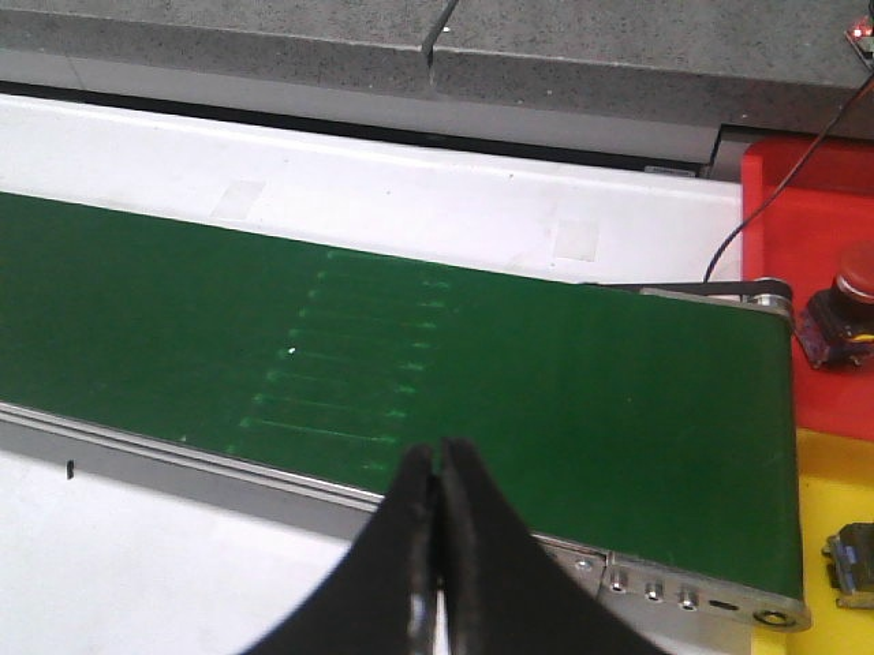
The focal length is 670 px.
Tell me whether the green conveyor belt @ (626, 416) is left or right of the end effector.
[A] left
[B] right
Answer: B
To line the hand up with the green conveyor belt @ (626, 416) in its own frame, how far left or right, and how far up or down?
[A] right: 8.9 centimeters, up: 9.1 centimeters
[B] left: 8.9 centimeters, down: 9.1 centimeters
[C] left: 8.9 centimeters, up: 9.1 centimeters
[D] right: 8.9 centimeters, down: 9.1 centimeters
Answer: D
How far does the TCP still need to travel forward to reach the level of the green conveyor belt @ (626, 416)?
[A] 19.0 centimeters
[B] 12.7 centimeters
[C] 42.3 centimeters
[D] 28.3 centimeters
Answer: A
